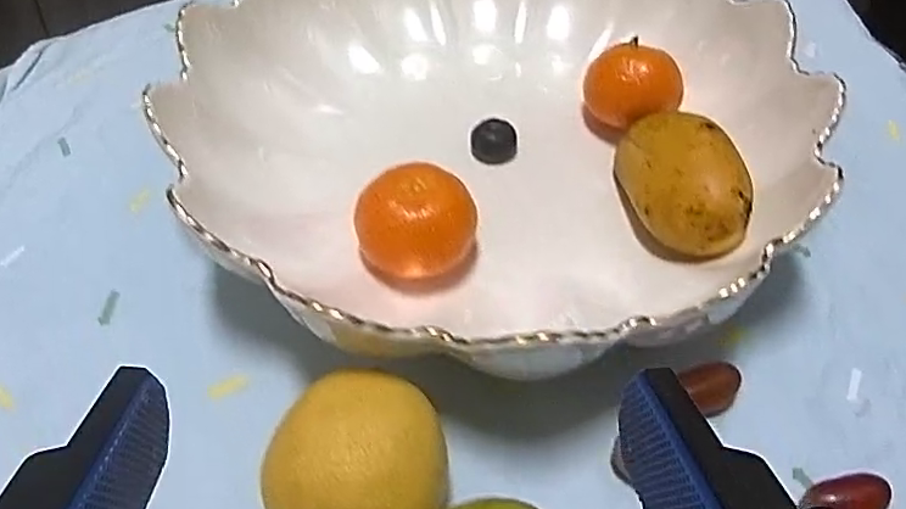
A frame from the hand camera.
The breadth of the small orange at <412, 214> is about 2 inches.
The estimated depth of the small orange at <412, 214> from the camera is 11 inches.
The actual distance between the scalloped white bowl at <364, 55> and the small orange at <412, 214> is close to 5 inches.
